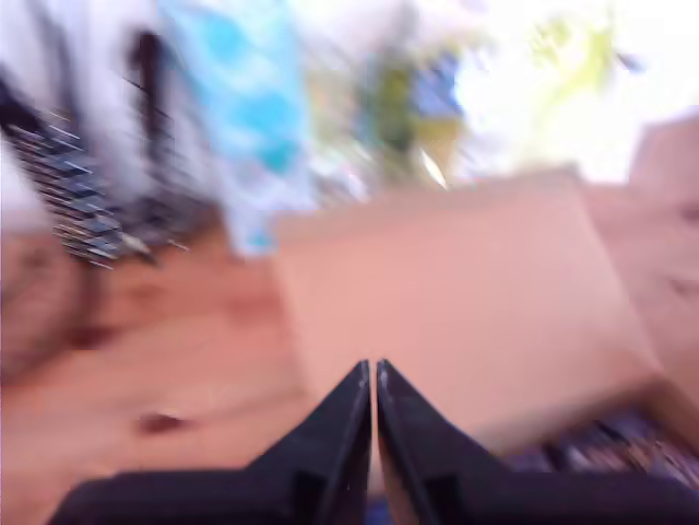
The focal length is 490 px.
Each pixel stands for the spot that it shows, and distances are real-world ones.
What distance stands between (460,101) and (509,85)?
87 mm

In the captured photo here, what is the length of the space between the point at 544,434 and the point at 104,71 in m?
0.482

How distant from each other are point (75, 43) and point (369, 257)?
35.4 cm

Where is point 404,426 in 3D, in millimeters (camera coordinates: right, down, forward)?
(9, 30, 94)

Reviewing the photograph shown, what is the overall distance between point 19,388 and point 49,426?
0.181 ft

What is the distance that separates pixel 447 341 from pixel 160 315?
0.996 ft

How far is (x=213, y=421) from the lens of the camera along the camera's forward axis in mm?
394

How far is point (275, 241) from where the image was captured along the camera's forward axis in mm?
303

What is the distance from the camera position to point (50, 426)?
395mm

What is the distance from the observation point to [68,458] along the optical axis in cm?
37.5

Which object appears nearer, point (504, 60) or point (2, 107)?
point (2, 107)

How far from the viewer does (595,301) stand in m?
0.326

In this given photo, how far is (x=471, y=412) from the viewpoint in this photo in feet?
0.958

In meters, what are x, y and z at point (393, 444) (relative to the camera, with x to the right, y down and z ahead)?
(0.007, 0.035, 0.097)

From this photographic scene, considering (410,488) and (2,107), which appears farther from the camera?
(2,107)

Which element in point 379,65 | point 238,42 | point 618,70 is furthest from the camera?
point 618,70

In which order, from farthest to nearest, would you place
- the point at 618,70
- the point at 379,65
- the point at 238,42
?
the point at 618,70 > the point at 379,65 > the point at 238,42

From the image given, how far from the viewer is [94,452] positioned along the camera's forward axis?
1.243 feet

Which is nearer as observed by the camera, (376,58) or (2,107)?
(2,107)

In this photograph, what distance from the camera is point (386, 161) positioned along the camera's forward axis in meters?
0.592

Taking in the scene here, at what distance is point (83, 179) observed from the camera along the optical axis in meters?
0.504

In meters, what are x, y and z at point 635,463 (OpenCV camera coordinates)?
(0.165, 0.116, 0.295)

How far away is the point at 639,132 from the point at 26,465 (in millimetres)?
813
